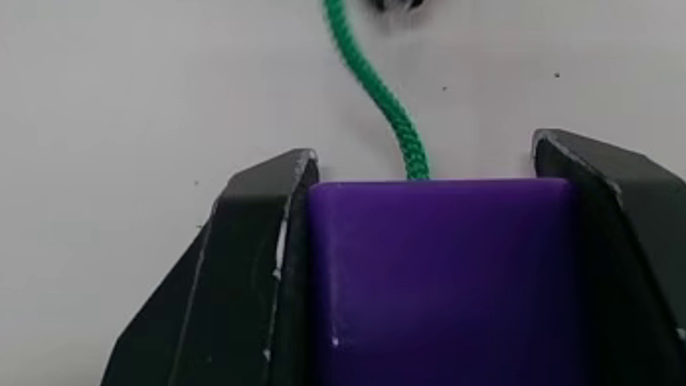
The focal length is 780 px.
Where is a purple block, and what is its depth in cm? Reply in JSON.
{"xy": [447, 343], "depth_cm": 7.6}
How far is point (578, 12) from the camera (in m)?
0.110
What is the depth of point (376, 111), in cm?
10.6
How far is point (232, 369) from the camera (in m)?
0.061
